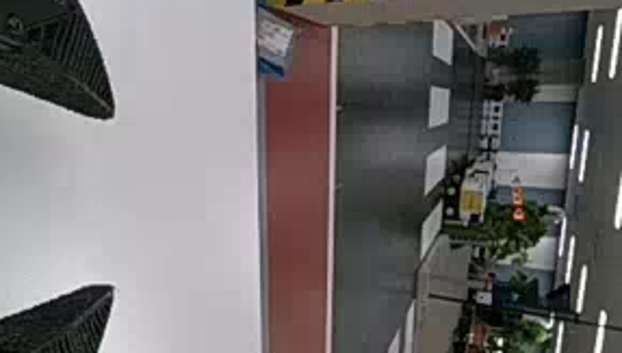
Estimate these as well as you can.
Question: So how far away from us is the spot at (612, 334) in this picture?
Answer: ~712 centimetres.

Question: For this image, determine the depth of the spot at (415, 317).
Answer: ~652 centimetres.

Question: What's the distance from my viewpoint to the spot at (486, 206)?
Answer: ~955 centimetres.

Question: what's the real distance the spot at (289, 291) to the spot at (612, 334)
Answer: ~650 centimetres.

Question: Check whether the distance from the camera to the spot at (369, 202) exceeds 740 centimetres.
Answer: No.

Question: Depth order question: does the spot at (289, 291) come after the spot at (620, 187) going away from the camera?
Answer: No.

Question: For this image, determine the depth of the spot at (330, 258).
Answer: ~340 centimetres.

